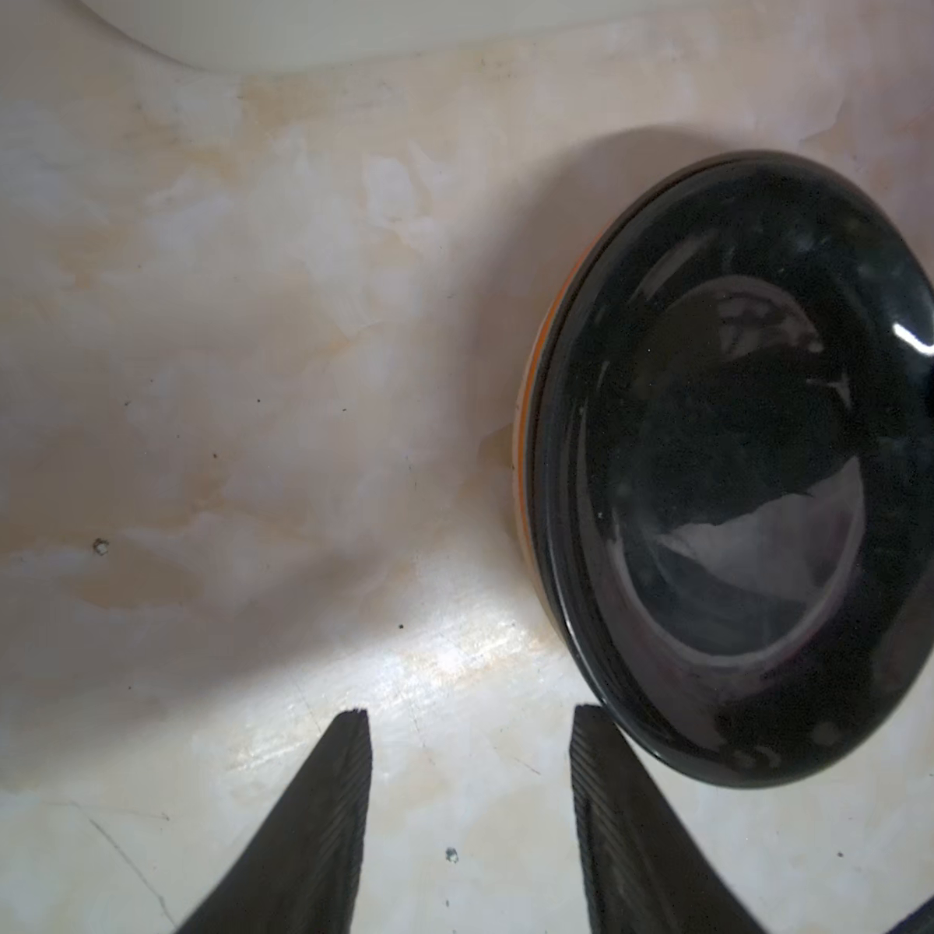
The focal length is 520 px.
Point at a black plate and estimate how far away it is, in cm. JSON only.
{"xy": [750, 478], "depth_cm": 16.1}
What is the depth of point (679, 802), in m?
0.18
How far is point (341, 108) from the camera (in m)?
0.14
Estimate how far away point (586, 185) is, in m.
0.16
